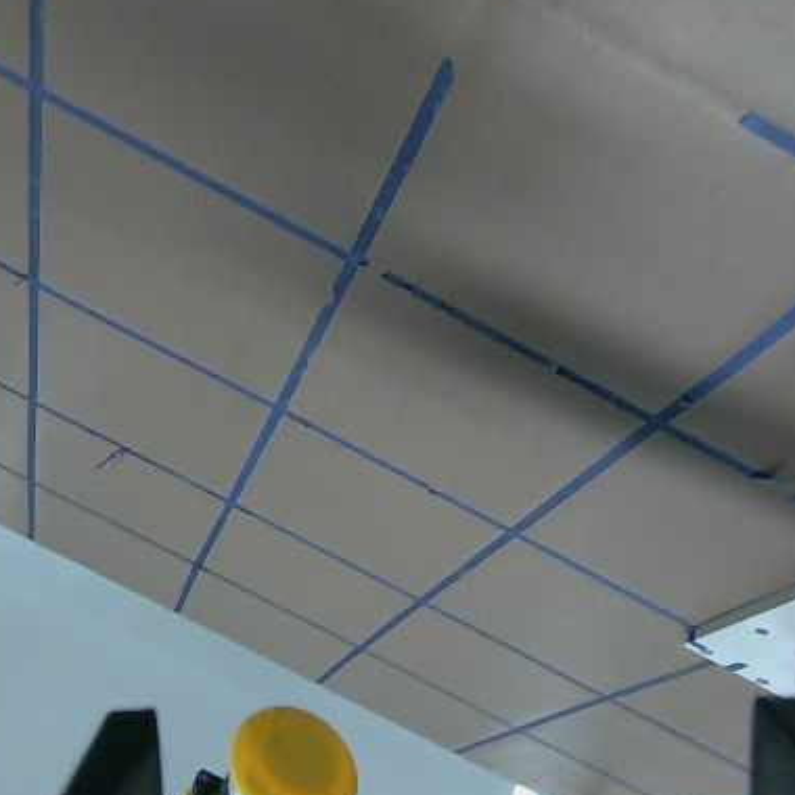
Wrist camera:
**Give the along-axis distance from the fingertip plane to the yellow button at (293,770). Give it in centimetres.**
18.0

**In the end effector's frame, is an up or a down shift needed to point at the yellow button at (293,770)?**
down

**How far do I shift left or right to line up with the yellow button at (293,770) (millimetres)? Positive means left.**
43

